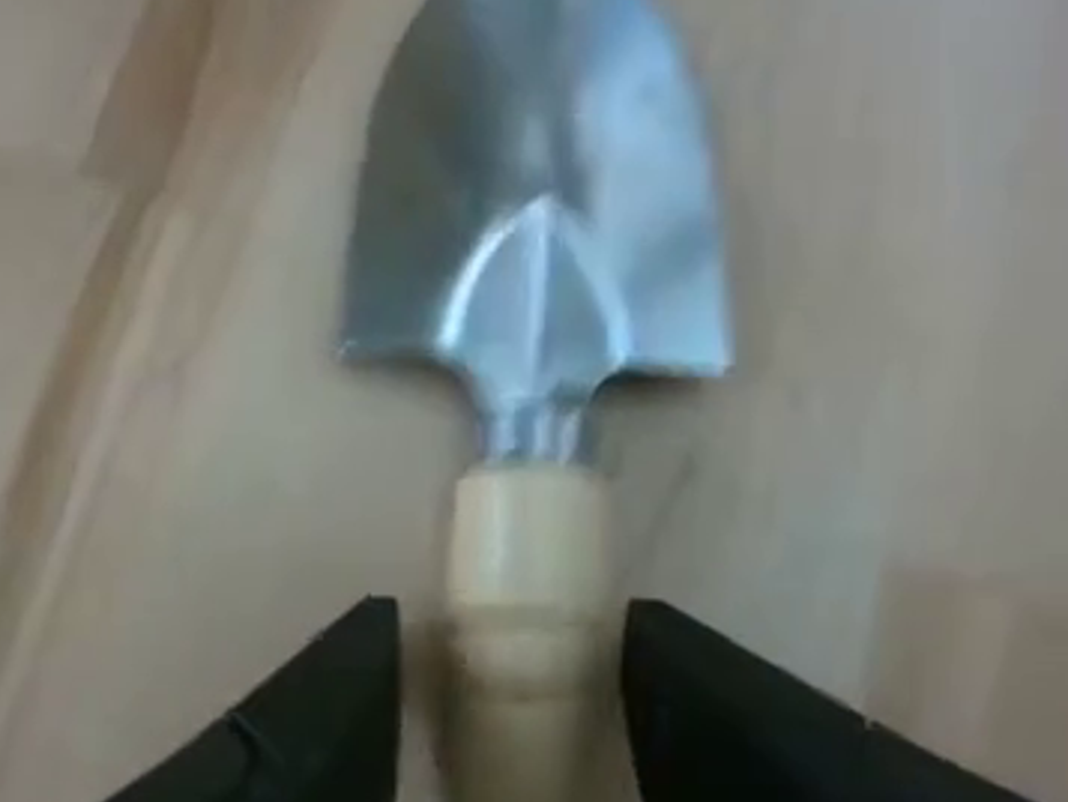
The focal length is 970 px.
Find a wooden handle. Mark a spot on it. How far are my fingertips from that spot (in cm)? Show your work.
Where the fingertips would meet: pixel (517, 639), depth ~ 11.0 cm
Wooden handle: pixel (528, 695), depth ~ 9.9 cm
Forward = object depth - fingertip depth = 9.9 - 11.0 = -1.1 cm
Right of the fingertips ~ 0.0 cm
Down from the fingertips ~ 0.4 cm
Total distance = sqrt(forward**2 + right**2 + down**2) = sqrt((-1.1)**2 + 0.0**2 + 0.4**2) = 1.2 cm
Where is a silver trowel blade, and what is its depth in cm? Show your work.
Pixel: (534, 255)
Edges: (361, 180), (713, 151)
Size in pixels = sqrt((713 - 361)**2 + (180 - 151)**2) = 353 px
Real size ~ 4.3 cm
Distance from the camera = focal length * real size / size in pixels = 970 * 4.3 / 353 = 11.8 cm
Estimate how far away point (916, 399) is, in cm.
12.1
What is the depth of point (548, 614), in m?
0.099
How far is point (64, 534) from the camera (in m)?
0.111
